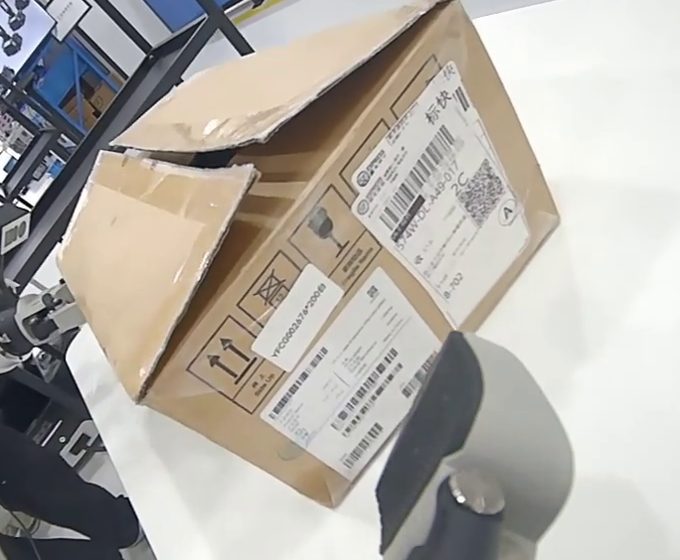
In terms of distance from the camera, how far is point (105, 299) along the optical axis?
245 millimetres

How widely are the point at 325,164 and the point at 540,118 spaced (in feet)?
0.776

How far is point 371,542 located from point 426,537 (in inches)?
9.12

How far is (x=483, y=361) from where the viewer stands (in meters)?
0.094

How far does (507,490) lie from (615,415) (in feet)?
0.668

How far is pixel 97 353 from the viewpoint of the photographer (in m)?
0.581

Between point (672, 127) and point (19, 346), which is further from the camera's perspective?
point (19, 346)

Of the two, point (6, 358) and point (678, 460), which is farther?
point (6, 358)

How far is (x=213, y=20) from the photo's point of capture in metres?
0.905

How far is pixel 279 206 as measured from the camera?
0.726 feet

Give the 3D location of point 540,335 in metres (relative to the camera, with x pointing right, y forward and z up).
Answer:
(0.109, 0.299, -0.034)

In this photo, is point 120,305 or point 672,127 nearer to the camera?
point 120,305

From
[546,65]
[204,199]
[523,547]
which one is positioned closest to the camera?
[523,547]

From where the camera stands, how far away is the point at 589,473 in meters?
0.246

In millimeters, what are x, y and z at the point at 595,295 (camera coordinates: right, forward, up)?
(135, 297, -11)

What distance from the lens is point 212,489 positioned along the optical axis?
358 mm

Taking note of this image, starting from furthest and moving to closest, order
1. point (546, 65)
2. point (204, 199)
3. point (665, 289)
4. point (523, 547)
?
point (546, 65) → point (665, 289) → point (204, 199) → point (523, 547)

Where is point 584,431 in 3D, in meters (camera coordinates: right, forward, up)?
(0.116, 0.258, -0.075)

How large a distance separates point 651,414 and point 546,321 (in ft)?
0.231

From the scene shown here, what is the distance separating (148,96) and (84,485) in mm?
830

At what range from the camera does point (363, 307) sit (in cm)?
25.5

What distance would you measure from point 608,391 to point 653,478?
44mm

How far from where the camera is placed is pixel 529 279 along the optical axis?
32.4 centimetres
